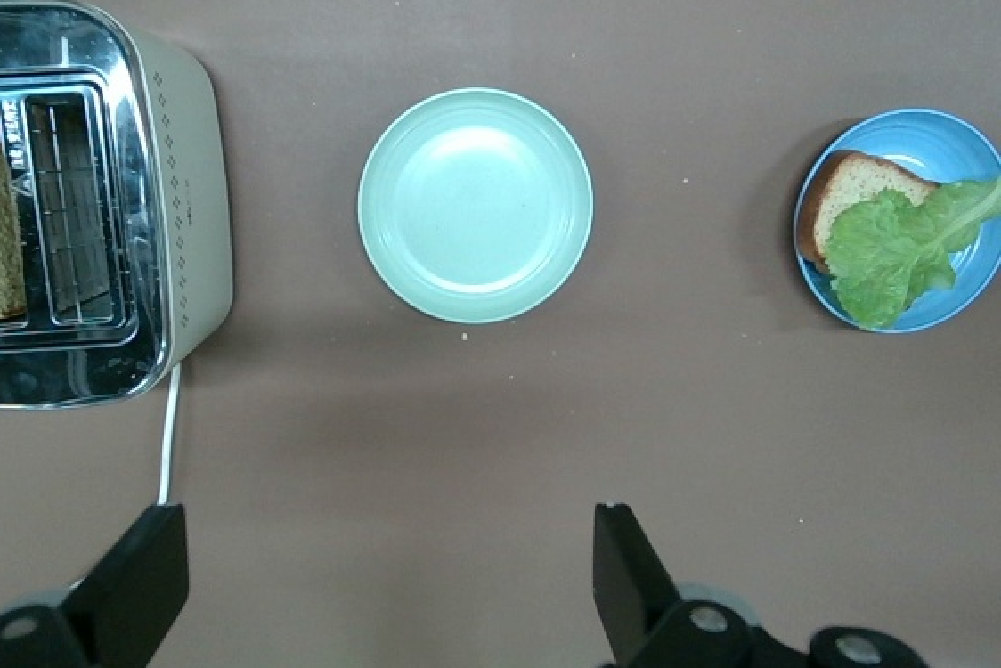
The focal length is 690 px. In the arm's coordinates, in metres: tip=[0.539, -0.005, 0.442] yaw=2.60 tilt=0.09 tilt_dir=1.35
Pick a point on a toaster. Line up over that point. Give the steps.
Toaster: at (100, 111)
Going straight down, the gripper lands at: (411, 243)
Error right in the image ≈ -0.178 m
Error up in the image ≈ 0.110 m
Image right, in the arm's axes = (cos(yaw), sin(yaw)) = (cos(2.60), sin(2.60)) = (-0.857, 0.516)
Image up, in the arm's axes = (-sin(yaw), cos(yaw)) = (-0.516, -0.857)
Move = error right × image right + error up × image up = -0.178 × (-0.857, 0.516) + 0.110 × (-0.516, -0.857) = (0.096, -0.186) m
New position = tip + move = (0.539, -0.005) + (0.096, -0.186) = (0.635, -0.191) m
Distance to move = √(0.096² + (-0.186)²) = 0.209 m
Lined up to begin with (within 0.02 m)? 0.209 ≥ 0.02, so no
